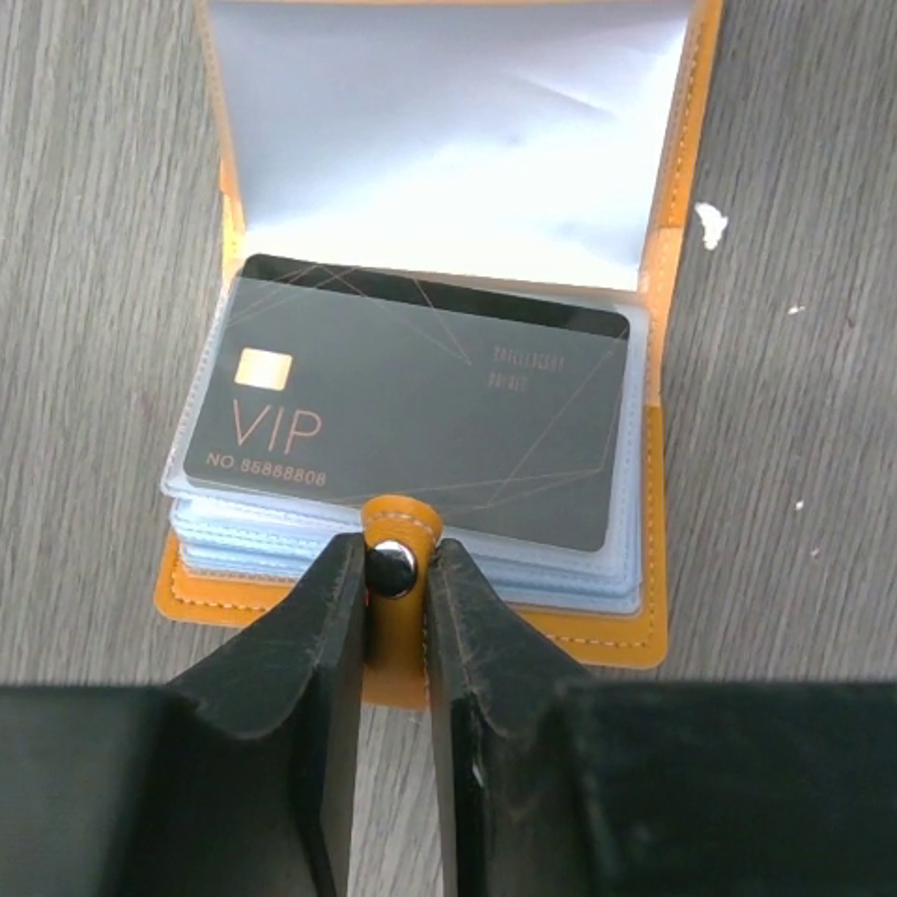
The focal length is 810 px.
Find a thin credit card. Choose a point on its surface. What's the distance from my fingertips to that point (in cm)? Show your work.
Where the fingertips would meet: pixel (392, 556), depth ≈ 14.9 cm
Thin credit card: pixel (427, 391), depth ≈ 16.5 cm
Ahead = object depth - fingertip depth = 16.5 - 14.9 = 1.6 cm
Right of the fingertips ≈ 0.7 cm
Down from the fingertips ≈ -3.2 cm
Distance = sqrt(ahead^2 + right^2 + down^2) = sqrt(1.6^2 + 0.7^2 + (-3.2)^2) = 3.6 cm
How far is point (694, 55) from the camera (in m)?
0.16
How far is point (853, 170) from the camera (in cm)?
17.8
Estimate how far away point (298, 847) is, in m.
0.06
